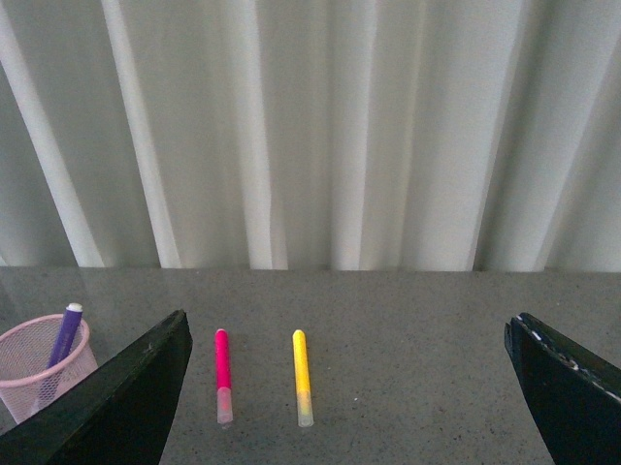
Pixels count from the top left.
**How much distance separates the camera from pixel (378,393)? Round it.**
17in

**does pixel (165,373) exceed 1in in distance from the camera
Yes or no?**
Yes

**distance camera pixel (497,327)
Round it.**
21in

